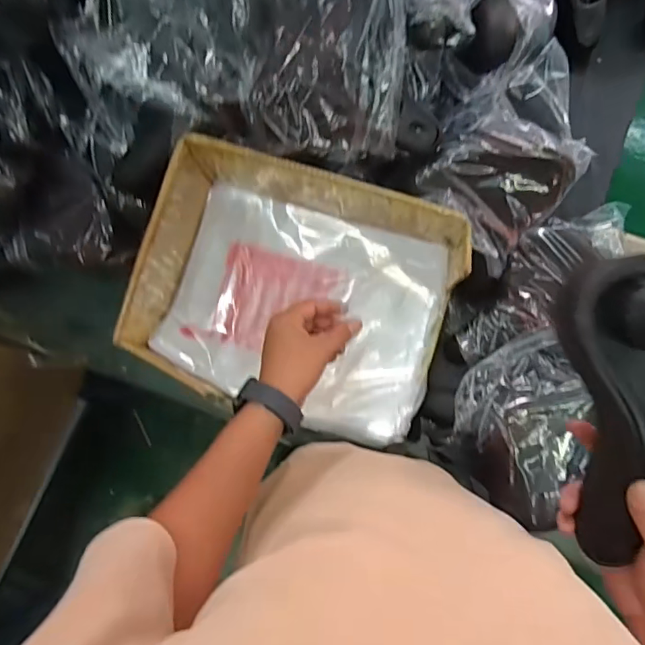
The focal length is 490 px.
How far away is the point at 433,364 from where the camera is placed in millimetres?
750

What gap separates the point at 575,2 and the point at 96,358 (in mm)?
985

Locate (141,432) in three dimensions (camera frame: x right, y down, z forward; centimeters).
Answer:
(-54.7, 33.2, 147.7)

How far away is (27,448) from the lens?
1038 mm

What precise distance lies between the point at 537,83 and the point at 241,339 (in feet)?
1.817

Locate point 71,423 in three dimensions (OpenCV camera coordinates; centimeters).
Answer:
(-58.3, 23.4, 113.7)

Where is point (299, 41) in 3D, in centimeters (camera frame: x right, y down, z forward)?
(-2.7, -32.9, 57.4)

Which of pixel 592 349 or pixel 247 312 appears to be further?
pixel 247 312

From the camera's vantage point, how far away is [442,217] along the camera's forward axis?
611 millimetres

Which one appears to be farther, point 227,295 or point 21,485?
point 21,485

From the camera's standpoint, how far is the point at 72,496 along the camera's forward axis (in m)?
1.289

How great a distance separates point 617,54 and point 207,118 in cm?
69.6

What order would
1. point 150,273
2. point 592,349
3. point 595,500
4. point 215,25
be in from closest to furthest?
point 592,349 < point 595,500 < point 215,25 < point 150,273

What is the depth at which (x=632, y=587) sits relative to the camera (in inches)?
15.98

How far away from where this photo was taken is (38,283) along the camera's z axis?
0.806 meters

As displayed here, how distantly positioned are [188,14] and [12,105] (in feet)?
1.026

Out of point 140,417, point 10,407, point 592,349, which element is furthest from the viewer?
point 140,417

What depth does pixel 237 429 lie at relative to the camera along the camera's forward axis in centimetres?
45.3

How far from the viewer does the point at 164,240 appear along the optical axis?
674 mm

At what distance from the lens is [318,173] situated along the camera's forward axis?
24.93 inches

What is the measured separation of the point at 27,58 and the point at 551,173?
2.538ft

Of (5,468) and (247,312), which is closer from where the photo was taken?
(247,312)

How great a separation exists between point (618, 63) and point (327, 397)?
745 mm
